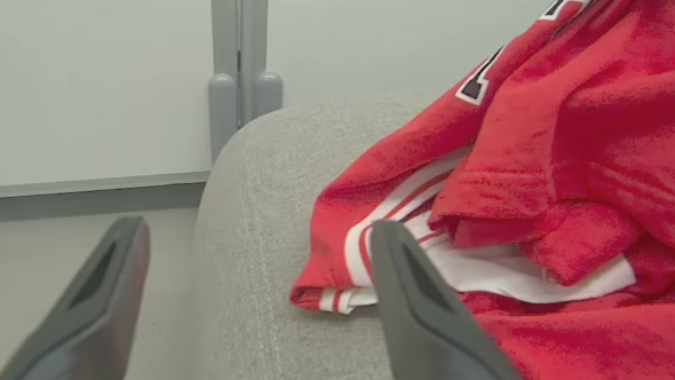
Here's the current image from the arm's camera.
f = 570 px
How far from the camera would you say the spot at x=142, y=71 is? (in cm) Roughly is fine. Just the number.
73
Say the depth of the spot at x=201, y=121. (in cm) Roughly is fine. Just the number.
80
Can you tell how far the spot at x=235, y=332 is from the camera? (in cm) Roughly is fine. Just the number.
30
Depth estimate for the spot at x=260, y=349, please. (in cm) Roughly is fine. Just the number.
28
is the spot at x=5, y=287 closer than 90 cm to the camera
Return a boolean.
true
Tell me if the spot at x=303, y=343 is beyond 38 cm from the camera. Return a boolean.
false
